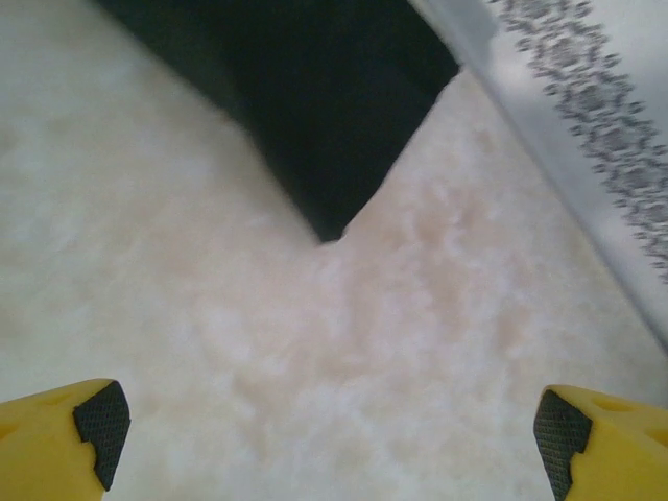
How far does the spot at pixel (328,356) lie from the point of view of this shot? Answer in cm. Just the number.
28

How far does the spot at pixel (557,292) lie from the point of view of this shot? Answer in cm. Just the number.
46

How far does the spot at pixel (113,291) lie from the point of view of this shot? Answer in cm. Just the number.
21

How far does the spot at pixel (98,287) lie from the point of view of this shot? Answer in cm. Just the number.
21

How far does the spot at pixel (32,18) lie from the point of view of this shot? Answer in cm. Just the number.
21

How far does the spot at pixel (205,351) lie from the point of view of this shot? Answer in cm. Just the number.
23

